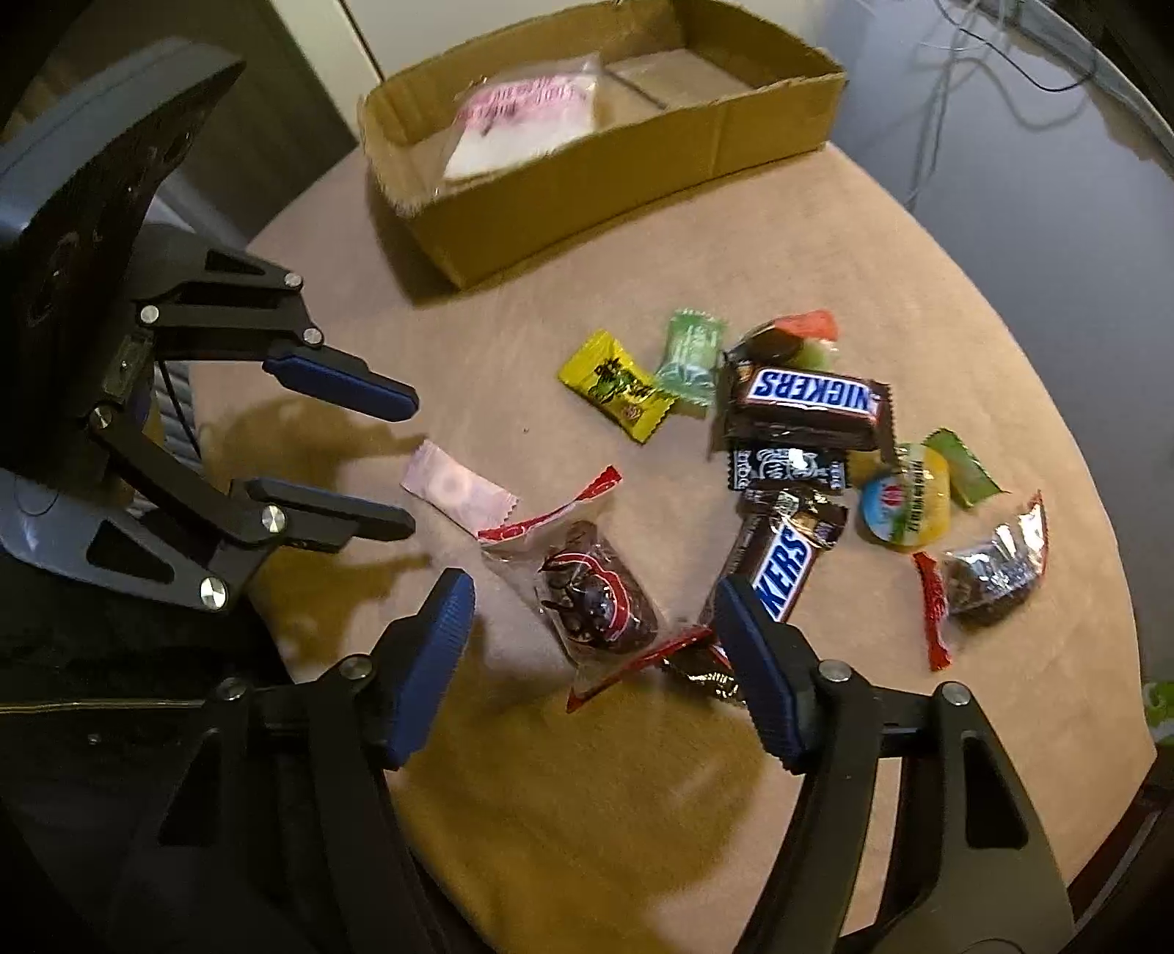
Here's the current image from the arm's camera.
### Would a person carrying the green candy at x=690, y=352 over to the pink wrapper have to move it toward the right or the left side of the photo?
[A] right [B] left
[B]

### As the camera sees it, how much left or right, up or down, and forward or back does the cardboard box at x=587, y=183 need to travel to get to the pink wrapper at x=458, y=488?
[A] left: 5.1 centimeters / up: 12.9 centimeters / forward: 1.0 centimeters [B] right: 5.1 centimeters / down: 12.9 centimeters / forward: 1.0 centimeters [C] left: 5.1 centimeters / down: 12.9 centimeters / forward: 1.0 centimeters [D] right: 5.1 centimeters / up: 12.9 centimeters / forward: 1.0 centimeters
[C]

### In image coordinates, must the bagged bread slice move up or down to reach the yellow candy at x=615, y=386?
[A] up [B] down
[B]

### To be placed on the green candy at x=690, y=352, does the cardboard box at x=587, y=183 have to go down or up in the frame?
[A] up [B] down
[B]

